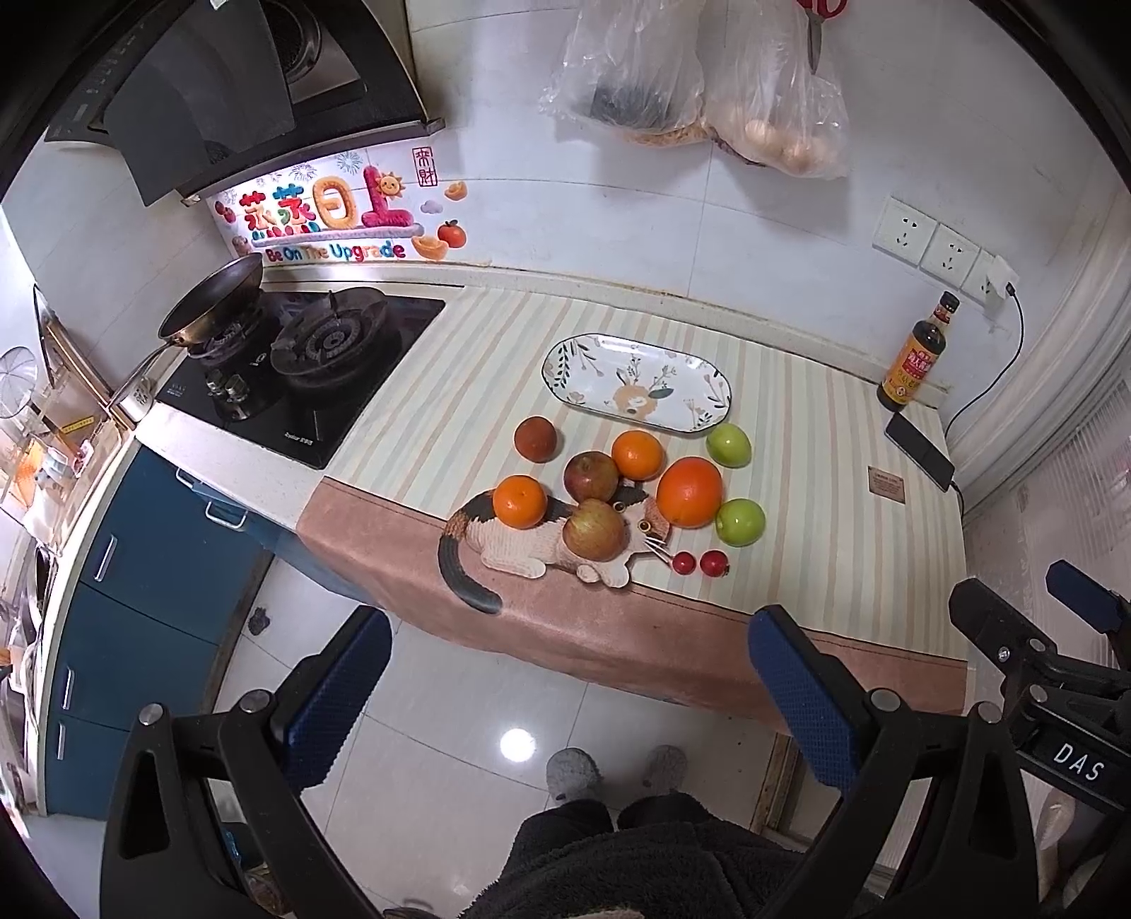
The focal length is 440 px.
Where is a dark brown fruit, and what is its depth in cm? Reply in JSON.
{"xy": [536, 439], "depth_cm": 54.1}
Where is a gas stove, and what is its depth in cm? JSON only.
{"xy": [305, 368], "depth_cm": 65.5}
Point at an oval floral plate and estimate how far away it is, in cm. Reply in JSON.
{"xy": [697, 368], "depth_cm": 63.5}
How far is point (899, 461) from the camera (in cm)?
56.4
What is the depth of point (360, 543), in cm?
51.8
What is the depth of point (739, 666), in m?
0.429
